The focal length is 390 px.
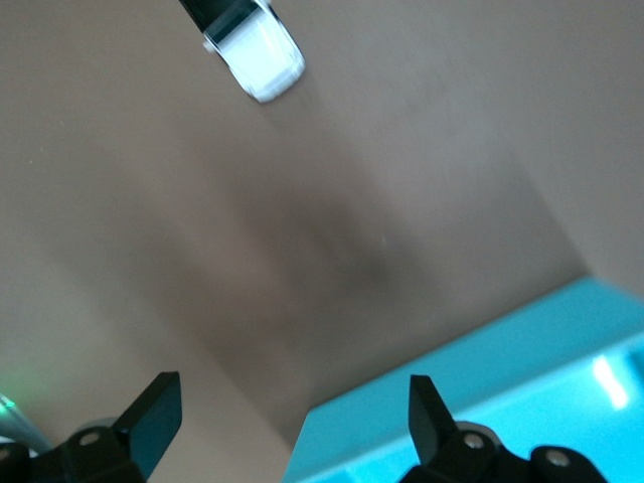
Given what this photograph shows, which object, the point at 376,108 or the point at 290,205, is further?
the point at 290,205

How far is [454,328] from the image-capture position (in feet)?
1.160

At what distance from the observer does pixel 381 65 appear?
0.985ft

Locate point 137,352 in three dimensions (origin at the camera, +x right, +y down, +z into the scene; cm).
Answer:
(-19.4, 11.4, 40.1)

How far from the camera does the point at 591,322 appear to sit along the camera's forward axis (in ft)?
0.893

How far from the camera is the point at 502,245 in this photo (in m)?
0.328

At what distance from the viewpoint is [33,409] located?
1.445 ft

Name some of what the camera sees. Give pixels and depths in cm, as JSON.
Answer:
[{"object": "white jeep toy", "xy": [251, 44], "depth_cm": 27.4}]

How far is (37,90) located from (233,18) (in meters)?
0.199

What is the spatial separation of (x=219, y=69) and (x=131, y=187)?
133 millimetres

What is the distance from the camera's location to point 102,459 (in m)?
0.098

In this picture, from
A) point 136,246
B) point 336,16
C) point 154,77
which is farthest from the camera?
point 136,246

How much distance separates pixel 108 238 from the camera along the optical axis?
14.49 inches

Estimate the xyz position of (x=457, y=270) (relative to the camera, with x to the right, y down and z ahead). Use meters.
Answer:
(0.116, 0.024, 0.338)

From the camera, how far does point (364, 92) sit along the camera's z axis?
30.7 cm

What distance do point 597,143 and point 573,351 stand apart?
0.162 m

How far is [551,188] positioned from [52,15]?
1.411 ft

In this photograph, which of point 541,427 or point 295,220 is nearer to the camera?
point 295,220
